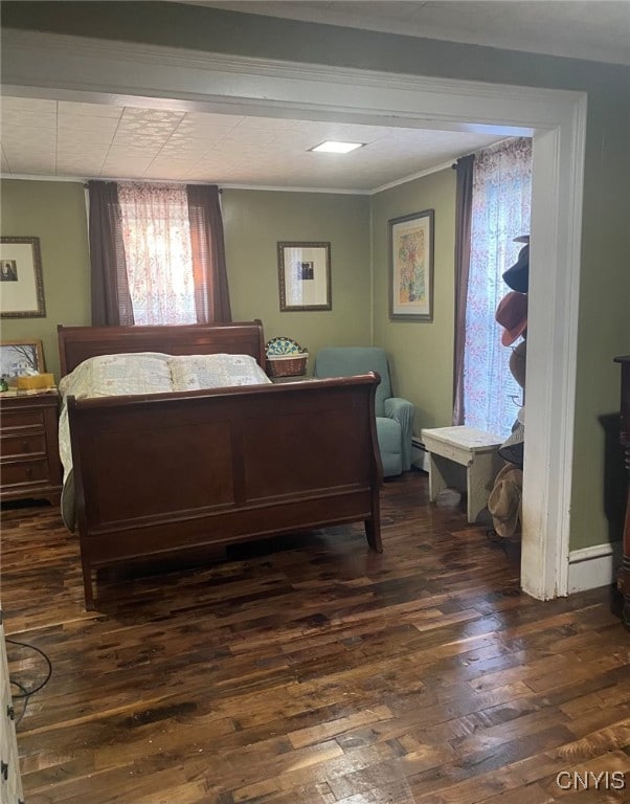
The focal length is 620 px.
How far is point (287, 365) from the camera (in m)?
5.27
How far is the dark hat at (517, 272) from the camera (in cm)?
318.2
